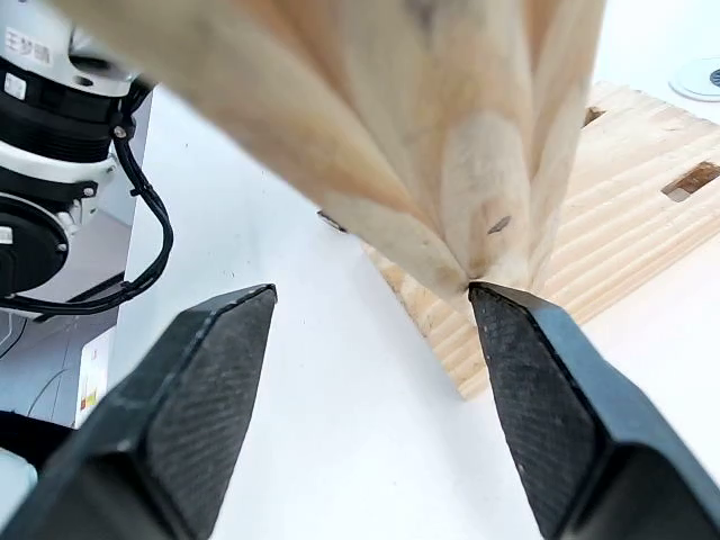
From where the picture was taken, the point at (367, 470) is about 0.20 meters away.
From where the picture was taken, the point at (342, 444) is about 0.21 meters away.
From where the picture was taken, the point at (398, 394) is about 0.22 meters away.
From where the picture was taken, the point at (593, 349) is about 0.06 meters away.
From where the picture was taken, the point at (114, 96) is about 0.19 meters away.
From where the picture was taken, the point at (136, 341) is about 0.32 meters away.
